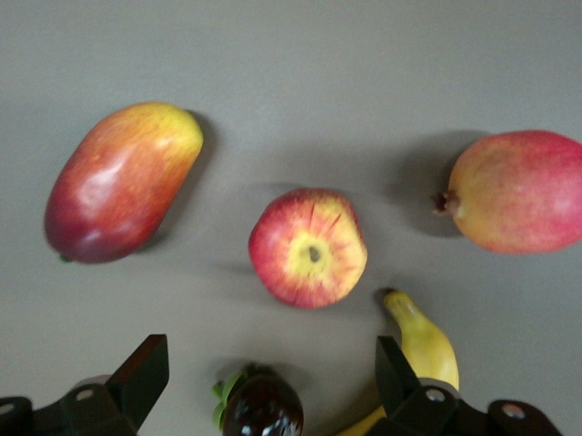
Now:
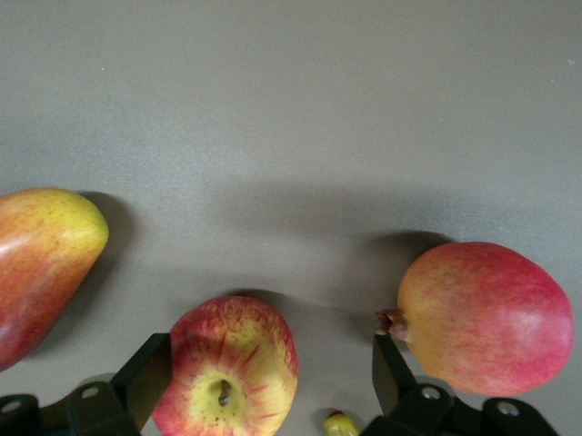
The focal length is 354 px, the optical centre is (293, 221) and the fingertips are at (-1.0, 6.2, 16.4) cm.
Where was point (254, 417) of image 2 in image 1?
[339, 269]
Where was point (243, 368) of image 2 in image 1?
[329, 231]
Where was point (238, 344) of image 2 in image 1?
[325, 212]
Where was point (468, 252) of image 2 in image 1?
[514, 133]
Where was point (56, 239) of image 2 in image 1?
[169, 140]
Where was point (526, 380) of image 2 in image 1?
[563, 231]
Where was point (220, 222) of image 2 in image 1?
[289, 130]
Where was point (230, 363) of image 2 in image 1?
[319, 227]
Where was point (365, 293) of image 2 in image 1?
[417, 187]
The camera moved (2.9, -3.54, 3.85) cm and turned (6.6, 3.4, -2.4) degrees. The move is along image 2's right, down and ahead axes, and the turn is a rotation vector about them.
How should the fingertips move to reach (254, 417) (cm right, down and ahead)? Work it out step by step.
Same point in image 1: (339, 269)
Lens distortion: small
Without the rotation = (339, 269) rotated by (-6.6, -3.4, 2.4) degrees = (316, 312)
Parallax in y = 312 − 417 = -105 px
Pixels from centre = 312 − 221 = 91 px
Depth = (focal length × move down − pixels from centre × move ahead) ÷ parallax = (354 × (-3.54) − 91 × 3.85) ÷ (-105) = (-1253.16 − 350.35) ÷ (-105) = -1603.51 ÷ (-105) = 15.3 cm
Right of the camera = (x − centre x) × depth ÷ focal length = (254 − 293) × 15.3 ÷ 354 = -1.7 cm
Down from the camera = (y − centre y) × depth ÷ focal length = (417 − 221) × 15.3 ÷ 354 = 8.5 cm
Offset = (right, down, depth) − fingertips = (-1.7, 8.5, 15.3) − (-1.0, 6.2, 16.4) = (-0.7, 2.3, -1.1) cm
Is that point where the fingertips would close? no
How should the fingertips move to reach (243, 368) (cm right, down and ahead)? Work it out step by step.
Same point in image 1: (329, 231)
Lens distortion: small
Without the rotation = (329, 231) rotated by (-6.6, -3.4, 2.4) degrees = (307, 273)
Parallax in y = 273 − 368 = -95 px
Pixels from centre = 273 − 221 = 52 px
Depth = (focal length × move down − pixels from centre × move ahead) ÷ parallax = (354 × (-3.54) − 52 × 3.85) ÷ (-95) = (-1253.16 − 200.2) ÷ (-95) = -1453.36 ÷ (-95) = 15.3 cm
Right of the camera = (x − centre x) × depth ÷ focal length = (243 − 293) × 15.3 ÷ 354 = -2.2 cm
Down from the camera = (y − centre y) × depth ÷ focal length = (368 − 221) × 15.3 ÷ 354 = 6.4 cm
Offset = (right, down, depth) − fingertips = (-2.2, 6.4, 15.3) − (-1.0, 6.2, 16.4) = (-1.2, 0.2, -1.1) cm
Is that point where the fingertips would close? yes
